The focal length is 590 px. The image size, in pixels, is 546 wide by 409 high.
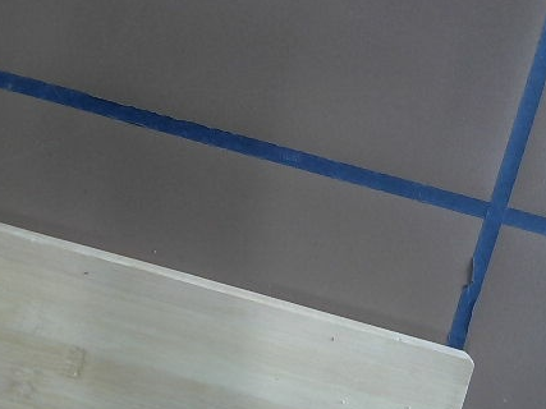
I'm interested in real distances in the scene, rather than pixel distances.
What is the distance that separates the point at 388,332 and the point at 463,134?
0.394 ft

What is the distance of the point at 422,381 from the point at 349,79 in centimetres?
17.4

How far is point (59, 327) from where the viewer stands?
333 mm

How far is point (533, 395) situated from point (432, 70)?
19.7 cm

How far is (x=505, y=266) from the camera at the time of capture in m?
0.335

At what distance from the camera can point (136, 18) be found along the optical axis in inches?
13.15

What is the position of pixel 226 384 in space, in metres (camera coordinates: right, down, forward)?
(-0.026, 0.101, 0.332)

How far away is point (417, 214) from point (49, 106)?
0.219m

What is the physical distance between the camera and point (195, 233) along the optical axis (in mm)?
342

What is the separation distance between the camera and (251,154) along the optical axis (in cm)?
33.7

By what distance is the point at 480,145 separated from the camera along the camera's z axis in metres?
0.330

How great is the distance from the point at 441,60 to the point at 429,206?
0.270 ft

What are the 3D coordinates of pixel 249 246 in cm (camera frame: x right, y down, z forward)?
(-1.3, 2.4, 34.1)

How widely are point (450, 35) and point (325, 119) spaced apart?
84mm

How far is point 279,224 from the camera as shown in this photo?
0.339 m

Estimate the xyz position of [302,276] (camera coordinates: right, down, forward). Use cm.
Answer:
(1.7, 4.2, 34.1)

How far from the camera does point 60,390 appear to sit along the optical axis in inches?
13.22

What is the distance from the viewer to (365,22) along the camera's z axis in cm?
32.7
